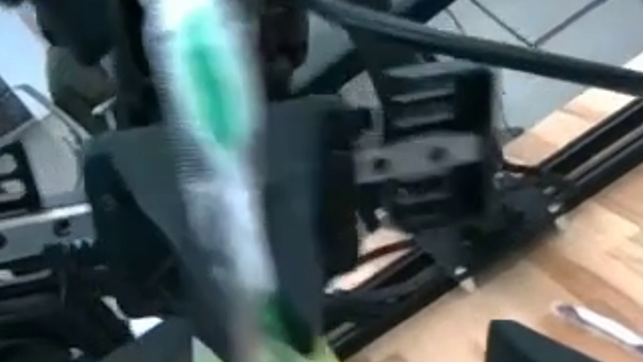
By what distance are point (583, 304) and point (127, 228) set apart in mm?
467

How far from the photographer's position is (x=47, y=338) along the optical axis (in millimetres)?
1182

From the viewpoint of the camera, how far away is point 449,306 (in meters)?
0.637

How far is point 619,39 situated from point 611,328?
2.581 m

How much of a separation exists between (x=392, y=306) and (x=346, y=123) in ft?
1.570

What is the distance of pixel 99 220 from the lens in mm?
183

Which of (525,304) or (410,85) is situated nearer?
(410,85)

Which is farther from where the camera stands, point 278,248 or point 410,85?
point 410,85

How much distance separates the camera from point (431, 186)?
0.764 ft

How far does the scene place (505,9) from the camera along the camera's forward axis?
374.0 cm

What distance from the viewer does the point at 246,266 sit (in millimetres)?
136

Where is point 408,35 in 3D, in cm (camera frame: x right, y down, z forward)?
(2.7, -4.5, 20.9)

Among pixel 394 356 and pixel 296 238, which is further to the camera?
pixel 394 356

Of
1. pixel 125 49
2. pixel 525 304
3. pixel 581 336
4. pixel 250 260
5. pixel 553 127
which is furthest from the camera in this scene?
pixel 553 127

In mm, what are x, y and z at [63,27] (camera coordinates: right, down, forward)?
(-100, -59, 251)

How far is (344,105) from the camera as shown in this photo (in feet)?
0.636

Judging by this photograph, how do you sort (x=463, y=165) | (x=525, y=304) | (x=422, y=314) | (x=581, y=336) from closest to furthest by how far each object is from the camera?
(x=463, y=165) → (x=581, y=336) → (x=525, y=304) → (x=422, y=314)

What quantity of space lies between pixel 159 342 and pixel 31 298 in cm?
13.7

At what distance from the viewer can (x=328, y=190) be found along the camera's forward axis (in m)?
0.195

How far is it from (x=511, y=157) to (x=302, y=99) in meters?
0.643

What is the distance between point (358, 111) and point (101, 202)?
85mm

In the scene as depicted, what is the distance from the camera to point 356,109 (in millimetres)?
212

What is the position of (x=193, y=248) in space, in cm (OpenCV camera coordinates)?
(-3.0, 1.6, 15.3)
